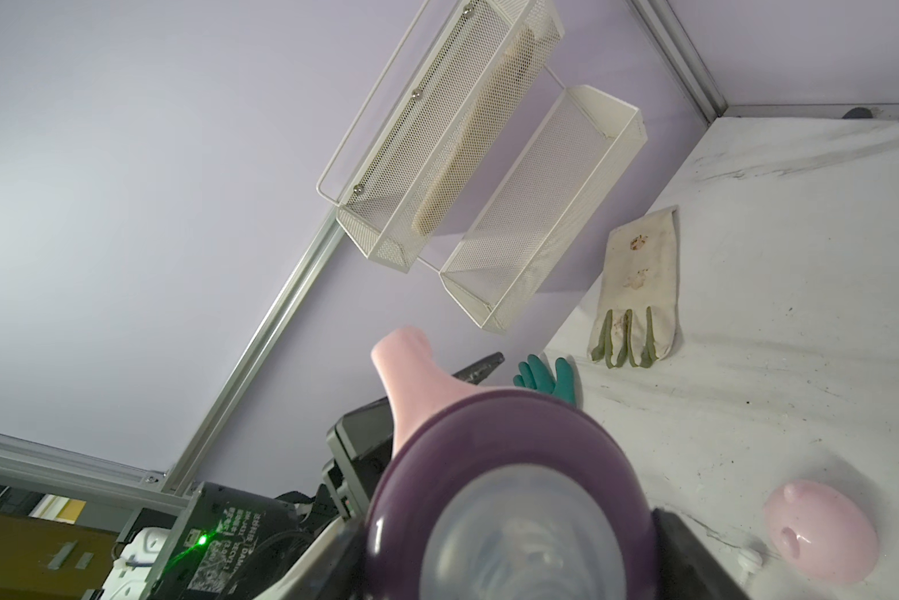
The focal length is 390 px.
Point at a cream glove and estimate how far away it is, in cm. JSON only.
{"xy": [635, 320], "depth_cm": 55.9}
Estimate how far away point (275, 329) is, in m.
0.58
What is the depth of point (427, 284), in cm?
63.0
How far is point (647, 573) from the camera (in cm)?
7.9
